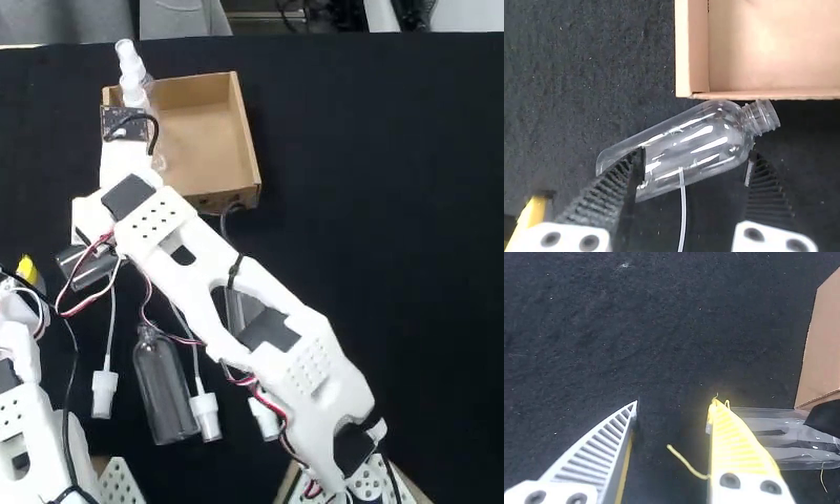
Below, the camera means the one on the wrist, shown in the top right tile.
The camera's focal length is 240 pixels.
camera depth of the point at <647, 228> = 19.1 cm
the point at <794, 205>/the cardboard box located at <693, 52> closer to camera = the point at <794, 205>
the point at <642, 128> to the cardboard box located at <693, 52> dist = 7.7 cm
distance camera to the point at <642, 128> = 17.8 cm
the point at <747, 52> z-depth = 14.9 cm
